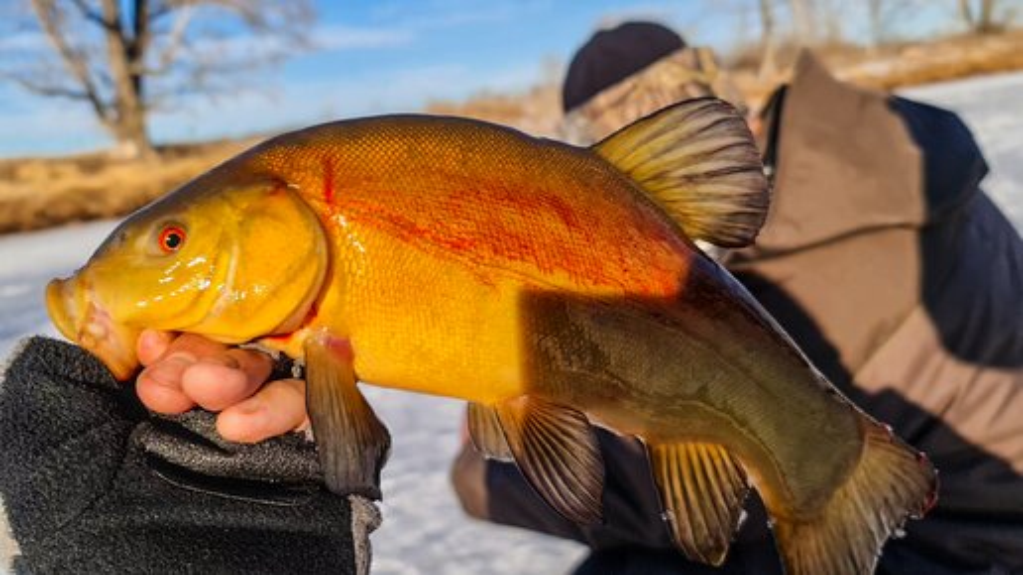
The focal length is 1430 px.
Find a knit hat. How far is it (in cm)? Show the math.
Position in the image: (615, 58)
Opposite edges: (562, 90), (667, 28)
Span in the image = √((667 - 562)² + (90 - 28)²) = 122 px
Actual span ≈ 20.0 cm
Distance from the camera = focal length × actual span / span in the image = 1430 × 20.0 / 122 = 234.4 cm
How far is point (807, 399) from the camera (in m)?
1.059
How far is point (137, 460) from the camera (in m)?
1.216
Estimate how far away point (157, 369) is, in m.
1.079
